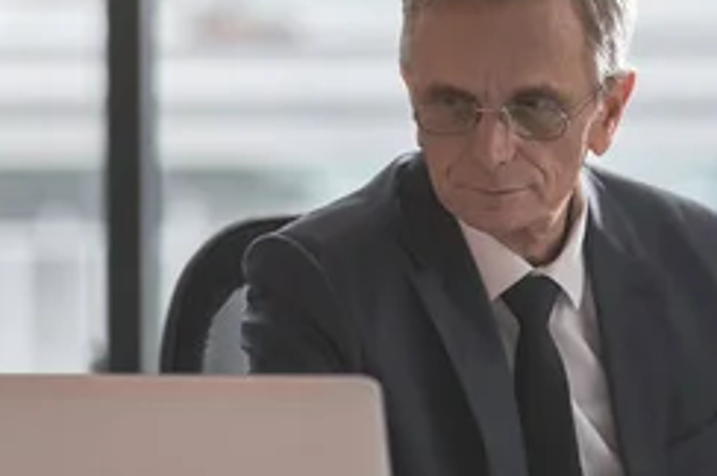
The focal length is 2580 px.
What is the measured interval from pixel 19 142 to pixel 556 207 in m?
4.34

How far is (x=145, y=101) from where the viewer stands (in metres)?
3.82

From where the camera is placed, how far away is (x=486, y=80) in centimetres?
240

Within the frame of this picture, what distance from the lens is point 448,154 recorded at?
2.41 m

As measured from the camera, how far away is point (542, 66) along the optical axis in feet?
7.94

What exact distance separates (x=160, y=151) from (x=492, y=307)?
5.08ft

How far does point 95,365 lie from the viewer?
3.88m

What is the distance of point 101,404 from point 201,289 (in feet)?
2.55

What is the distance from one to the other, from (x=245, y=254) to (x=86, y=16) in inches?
61.5

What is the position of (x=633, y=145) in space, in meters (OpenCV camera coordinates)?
(0.67, -0.23, 6.27)

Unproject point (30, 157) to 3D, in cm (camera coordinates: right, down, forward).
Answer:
(-88, -22, 692)

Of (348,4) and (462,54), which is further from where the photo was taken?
(348,4)

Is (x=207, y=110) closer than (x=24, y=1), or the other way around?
(x=24, y=1)

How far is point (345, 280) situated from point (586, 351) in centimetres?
26

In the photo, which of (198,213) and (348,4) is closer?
(348,4)

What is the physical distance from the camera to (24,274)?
6.89 m

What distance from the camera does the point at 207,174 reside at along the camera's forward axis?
7322mm

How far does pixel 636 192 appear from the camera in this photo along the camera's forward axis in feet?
8.55

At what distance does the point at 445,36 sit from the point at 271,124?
4.52 meters

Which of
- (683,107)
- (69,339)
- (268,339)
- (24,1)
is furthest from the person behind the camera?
(683,107)

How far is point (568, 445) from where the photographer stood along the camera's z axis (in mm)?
2357

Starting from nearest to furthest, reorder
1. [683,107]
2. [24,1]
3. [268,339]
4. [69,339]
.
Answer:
1. [268,339]
2. [69,339]
3. [24,1]
4. [683,107]

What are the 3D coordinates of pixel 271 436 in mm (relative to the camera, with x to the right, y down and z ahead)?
(-58, 132, 1719)
